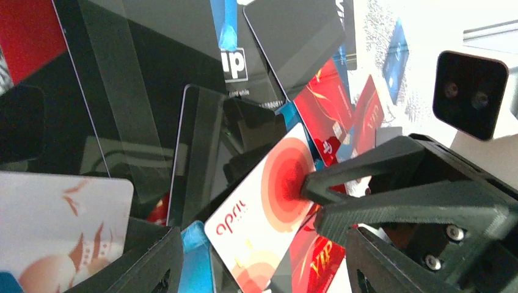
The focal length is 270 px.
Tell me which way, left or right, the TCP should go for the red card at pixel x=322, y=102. right
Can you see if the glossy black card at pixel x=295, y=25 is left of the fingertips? nope
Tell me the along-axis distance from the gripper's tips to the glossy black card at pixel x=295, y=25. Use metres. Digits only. 0.098
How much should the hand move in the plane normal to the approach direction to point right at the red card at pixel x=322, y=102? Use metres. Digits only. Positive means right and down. 0.039, -0.023
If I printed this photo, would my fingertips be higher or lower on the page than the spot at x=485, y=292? higher
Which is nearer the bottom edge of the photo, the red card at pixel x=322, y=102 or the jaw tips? the jaw tips
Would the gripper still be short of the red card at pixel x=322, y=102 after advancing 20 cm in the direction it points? nope
